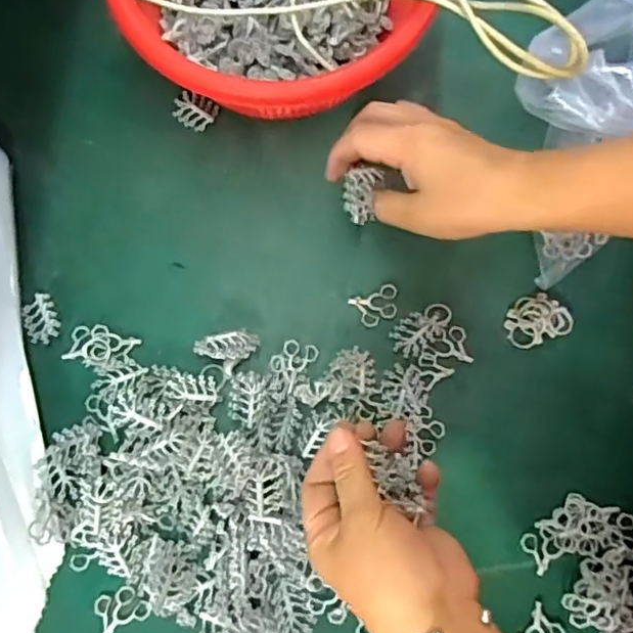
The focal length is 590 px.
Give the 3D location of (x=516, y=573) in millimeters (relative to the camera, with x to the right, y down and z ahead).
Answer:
(133, 170, 394)

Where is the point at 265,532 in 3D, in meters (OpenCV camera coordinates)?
(-0.031, 0.133, 0.364)

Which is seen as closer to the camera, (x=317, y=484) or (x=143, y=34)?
(x=317, y=484)

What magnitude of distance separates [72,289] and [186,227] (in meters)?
0.09

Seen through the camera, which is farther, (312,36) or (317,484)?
(312,36)

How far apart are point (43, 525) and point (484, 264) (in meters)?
0.35

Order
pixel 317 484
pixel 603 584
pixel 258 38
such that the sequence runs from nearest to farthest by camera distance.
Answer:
pixel 317 484, pixel 603 584, pixel 258 38

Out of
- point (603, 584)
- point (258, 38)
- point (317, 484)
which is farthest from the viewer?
point (258, 38)

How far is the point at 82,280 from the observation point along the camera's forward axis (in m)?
0.43

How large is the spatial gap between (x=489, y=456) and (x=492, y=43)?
26.6 cm

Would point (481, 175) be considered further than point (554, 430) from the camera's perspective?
No

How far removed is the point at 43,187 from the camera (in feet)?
1.48

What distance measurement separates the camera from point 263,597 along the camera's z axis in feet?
1.24

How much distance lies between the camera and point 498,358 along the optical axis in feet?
1.39

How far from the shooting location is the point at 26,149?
45.9 centimetres

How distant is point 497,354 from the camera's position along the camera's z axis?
0.42 m

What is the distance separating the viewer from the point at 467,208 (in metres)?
0.35

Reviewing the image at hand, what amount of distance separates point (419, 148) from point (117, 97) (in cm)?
26.2

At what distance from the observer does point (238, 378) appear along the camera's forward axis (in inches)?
15.87

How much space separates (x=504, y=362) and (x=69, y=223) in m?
0.34

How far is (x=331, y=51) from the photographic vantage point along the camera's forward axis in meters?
0.45

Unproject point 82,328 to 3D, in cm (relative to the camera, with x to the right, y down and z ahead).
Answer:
(-16.7, 0.9, 42.1)

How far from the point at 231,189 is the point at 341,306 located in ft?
0.41
